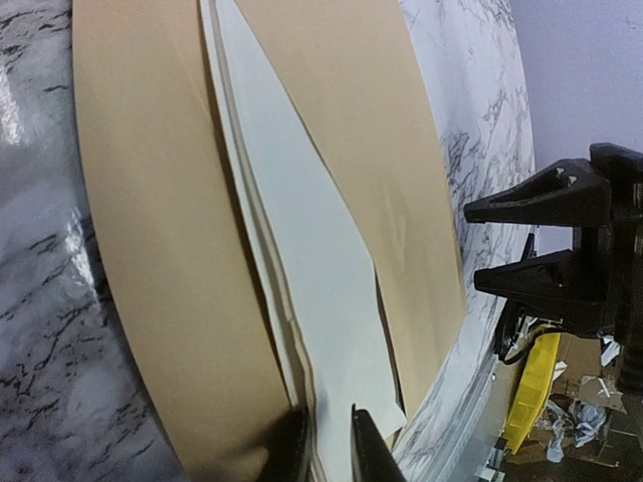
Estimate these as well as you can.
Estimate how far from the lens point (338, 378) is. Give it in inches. 4.6 inches
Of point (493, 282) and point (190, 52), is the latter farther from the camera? No
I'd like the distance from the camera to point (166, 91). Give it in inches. 2.4 inches
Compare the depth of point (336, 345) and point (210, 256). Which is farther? Point (336, 345)
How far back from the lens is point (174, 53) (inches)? 2.4 inches
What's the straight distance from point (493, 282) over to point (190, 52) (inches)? 7.1 inches
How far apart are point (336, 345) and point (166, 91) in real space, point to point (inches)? 3.6 inches
